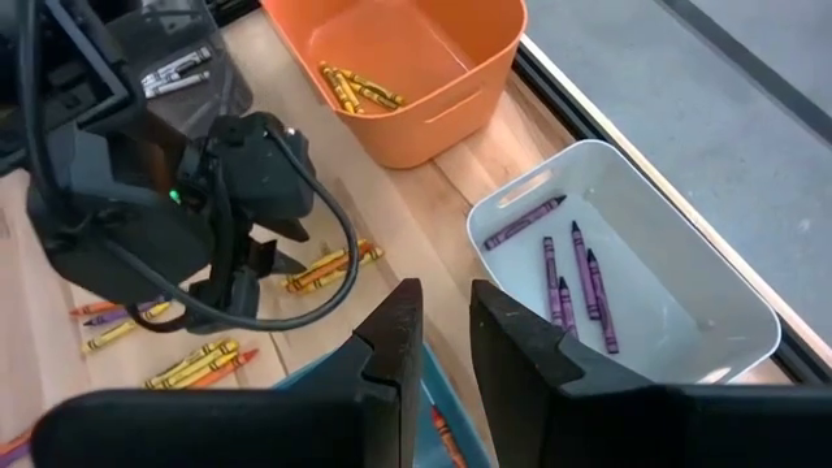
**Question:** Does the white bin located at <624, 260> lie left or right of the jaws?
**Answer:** right

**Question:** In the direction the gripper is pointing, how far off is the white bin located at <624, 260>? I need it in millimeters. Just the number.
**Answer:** 246

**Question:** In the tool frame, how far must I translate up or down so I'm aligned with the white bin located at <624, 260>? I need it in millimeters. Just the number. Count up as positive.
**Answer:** -101

